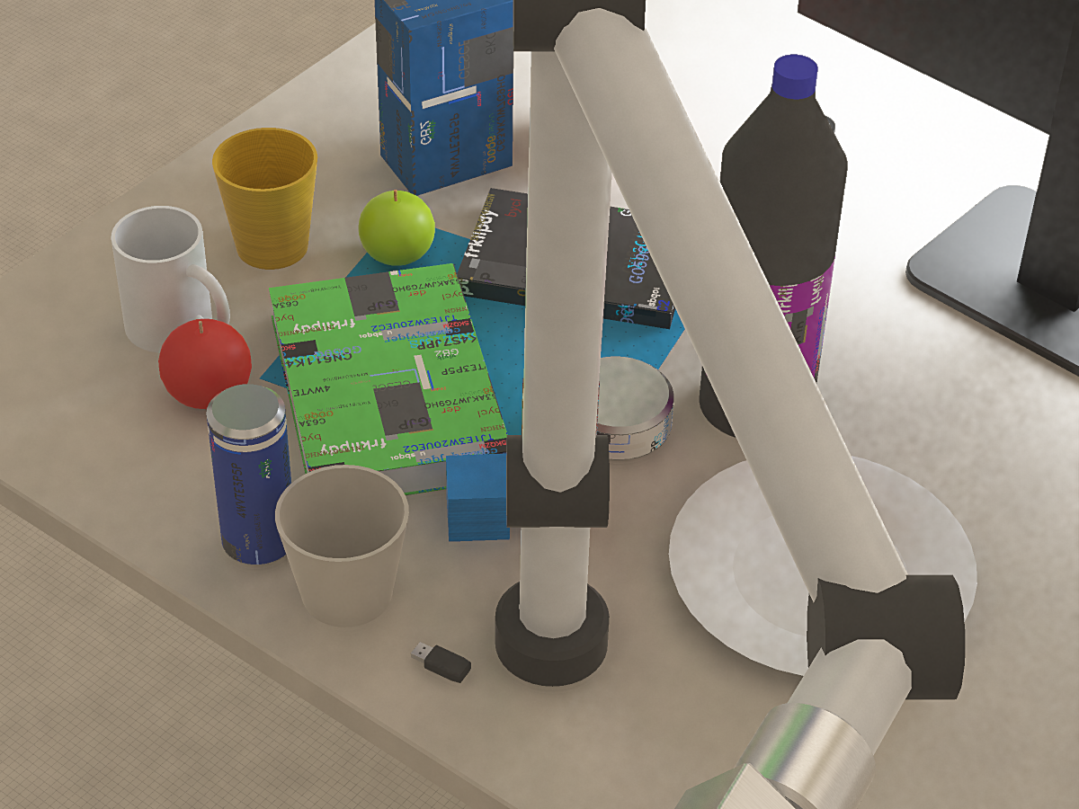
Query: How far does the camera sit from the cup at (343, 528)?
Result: 1.54 meters
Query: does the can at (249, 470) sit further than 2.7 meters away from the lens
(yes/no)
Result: No
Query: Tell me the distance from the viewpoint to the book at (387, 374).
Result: 1.66 meters
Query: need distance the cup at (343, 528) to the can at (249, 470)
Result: 0.09 meters
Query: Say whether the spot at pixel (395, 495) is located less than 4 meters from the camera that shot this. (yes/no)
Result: Yes
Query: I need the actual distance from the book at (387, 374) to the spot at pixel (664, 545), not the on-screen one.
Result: 0.25 meters
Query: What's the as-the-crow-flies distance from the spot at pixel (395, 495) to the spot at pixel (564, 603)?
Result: 0.15 meters
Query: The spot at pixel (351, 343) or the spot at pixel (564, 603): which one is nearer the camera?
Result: The spot at pixel (564, 603)
